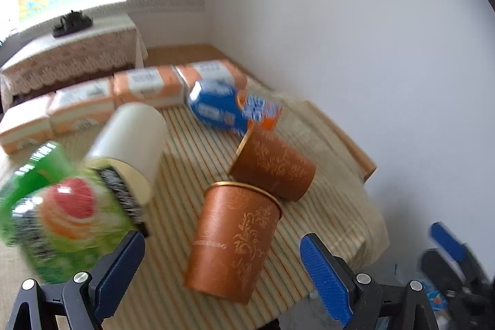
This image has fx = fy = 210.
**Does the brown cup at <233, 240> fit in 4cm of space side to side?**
Nope

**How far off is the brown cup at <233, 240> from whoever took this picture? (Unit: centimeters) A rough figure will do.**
14cm

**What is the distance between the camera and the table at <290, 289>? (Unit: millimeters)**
176mm

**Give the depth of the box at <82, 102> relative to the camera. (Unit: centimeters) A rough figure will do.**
25cm

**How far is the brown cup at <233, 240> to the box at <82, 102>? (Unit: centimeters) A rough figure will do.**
29cm

